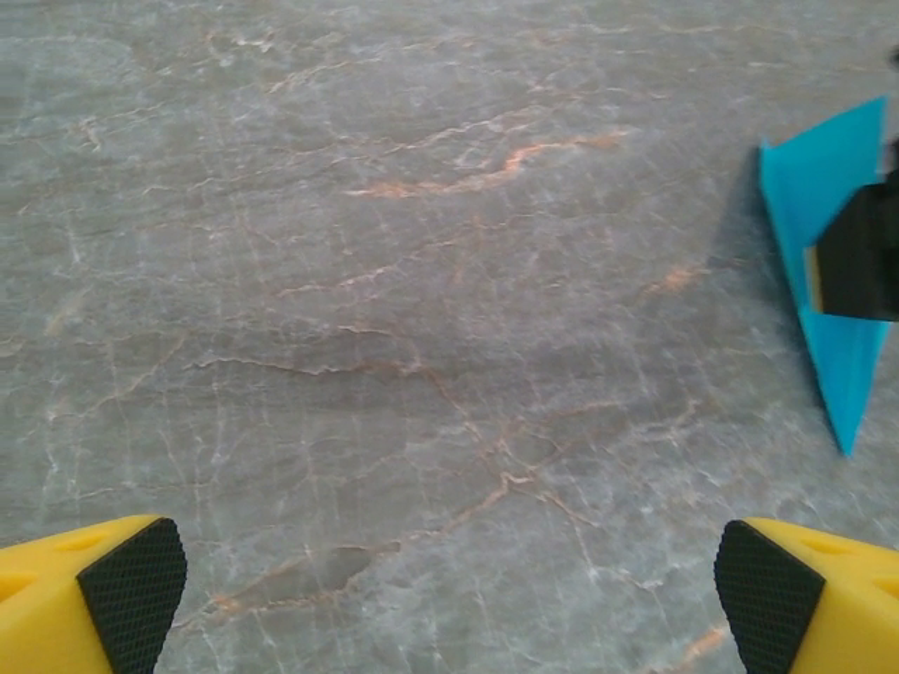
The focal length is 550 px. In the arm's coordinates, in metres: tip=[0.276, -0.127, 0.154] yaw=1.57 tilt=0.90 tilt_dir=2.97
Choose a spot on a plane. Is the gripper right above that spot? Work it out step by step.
Plane: pixel (829, 281)
Going straight down, the gripper lands at: (378, 571)
Gap right in the image ~ 0.198 m
Gap up in the image ~ 0.122 m
Image right, in the arm's axes = (cos(yaw), sin(yaw)) = (cos(1.57), sin(1.57)) = (0.001, 1.000)
Image up, in the arm's axes = (-sin(yaw), cos(yaw)) = (-1.000, 0.001)
Move = gap right * image right + gap up * image up = 0.198 * (0.001, 1.000) + 0.122 * (-1.000, 0.001) = (-0.122, 0.198) m
Target = tip + move = (0.276, -0.127) + (-0.122, 0.198) = (0.154, 0.071) m
Distance to move = sqrt((-0.122)**2 + 0.198**2) = 0.233 m
Lined up (within 0.02 m)? 0.233 >= 0.02, so no
